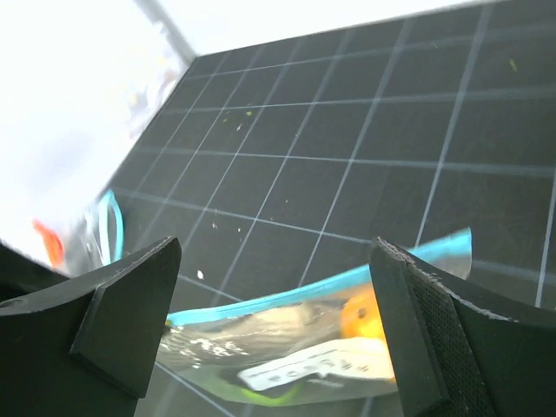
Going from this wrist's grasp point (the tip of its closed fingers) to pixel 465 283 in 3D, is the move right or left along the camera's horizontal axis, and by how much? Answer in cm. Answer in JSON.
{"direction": "right", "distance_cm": 5.6}

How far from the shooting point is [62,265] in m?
0.53

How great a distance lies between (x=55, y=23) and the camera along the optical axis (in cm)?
65.1

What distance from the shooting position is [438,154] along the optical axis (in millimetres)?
388

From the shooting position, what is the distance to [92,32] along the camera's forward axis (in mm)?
703

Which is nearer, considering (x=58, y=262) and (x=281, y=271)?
(x=281, y=271)

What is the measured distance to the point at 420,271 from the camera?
0.10m

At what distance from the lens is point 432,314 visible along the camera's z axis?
9.1 cm

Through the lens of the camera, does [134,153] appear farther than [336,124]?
Yes

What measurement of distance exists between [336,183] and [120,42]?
2.064 ft

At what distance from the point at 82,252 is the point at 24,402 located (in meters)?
0.57

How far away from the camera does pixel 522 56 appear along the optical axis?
0.40m

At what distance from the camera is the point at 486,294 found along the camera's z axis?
0.284 ft

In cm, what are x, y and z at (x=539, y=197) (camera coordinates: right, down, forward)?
(24.2, -1.0, 31.4)

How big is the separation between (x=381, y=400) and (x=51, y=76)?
0.77m

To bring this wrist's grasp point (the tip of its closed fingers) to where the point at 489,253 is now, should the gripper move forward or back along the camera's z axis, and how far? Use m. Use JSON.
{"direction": "forward", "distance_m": 0.159}

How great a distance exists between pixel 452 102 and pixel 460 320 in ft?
1.35

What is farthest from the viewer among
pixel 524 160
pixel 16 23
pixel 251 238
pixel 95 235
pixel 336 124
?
pixel 16 23

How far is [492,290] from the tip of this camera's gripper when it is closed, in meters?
0.24

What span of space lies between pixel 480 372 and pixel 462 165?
34.6 cm

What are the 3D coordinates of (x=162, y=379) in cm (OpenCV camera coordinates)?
(-14.0, 20.4, 40.2)

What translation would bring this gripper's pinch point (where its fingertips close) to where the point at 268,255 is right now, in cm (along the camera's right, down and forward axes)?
(-1.0, 4.2, 27.6)

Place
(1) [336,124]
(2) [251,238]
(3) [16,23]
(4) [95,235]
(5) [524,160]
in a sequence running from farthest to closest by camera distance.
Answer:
(3) [16,23] → (4) [95,235] → (1) [336,124] → (2) [251,238] → (5) [524,160]

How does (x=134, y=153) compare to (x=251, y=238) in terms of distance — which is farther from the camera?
(x=134, y=153)

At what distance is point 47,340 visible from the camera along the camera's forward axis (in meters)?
0.07

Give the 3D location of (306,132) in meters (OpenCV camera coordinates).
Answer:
(0.041, -0.114, 0.514)

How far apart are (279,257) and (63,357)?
1.145ft
